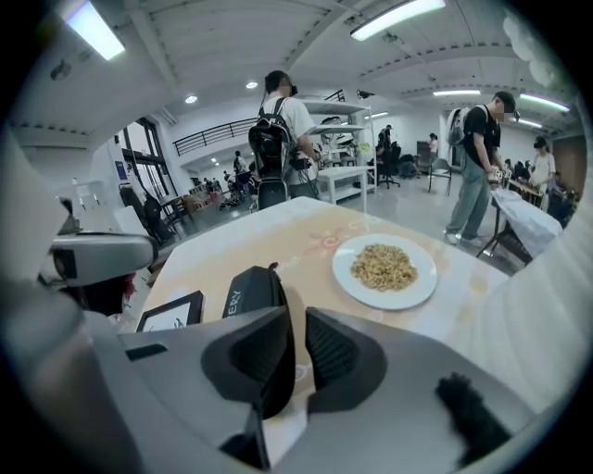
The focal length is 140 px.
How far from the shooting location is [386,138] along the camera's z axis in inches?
107.27

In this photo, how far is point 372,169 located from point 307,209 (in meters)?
3.12

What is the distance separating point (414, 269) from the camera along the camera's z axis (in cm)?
15.3

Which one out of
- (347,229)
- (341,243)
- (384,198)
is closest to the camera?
(341,243)

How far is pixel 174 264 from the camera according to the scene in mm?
328

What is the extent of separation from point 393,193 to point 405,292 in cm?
329.0

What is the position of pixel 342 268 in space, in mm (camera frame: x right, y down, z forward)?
(61, 48, 192)

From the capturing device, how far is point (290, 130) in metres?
0.74

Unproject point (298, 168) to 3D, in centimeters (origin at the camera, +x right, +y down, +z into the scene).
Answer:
(-0.8, -44.0, 86.4)

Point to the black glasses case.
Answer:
(249, 289)

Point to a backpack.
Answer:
(283,139)

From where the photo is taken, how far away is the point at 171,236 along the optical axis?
2.46 meters

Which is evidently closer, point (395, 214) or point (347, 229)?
point (347, 229)

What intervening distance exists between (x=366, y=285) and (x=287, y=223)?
0.28 m

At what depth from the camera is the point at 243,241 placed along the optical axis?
14.01 inches

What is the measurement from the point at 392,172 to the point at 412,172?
1156 mm

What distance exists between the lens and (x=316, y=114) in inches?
83.88

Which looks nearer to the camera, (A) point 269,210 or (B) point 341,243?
(B) point 341,243

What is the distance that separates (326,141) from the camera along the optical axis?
238.3 cm
